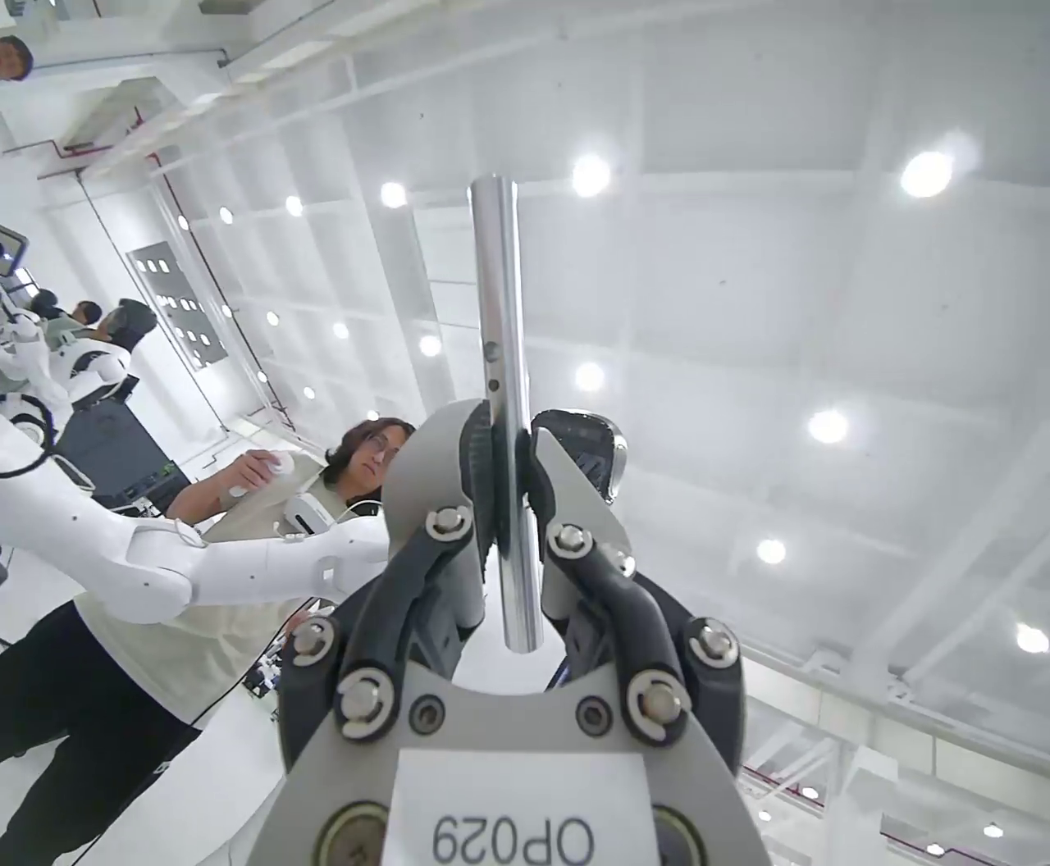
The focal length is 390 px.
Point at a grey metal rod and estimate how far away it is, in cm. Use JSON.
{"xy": [494, 197], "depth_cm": 11.1}
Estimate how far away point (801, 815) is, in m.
3.844
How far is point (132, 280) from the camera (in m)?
5.555
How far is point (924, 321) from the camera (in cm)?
223.4
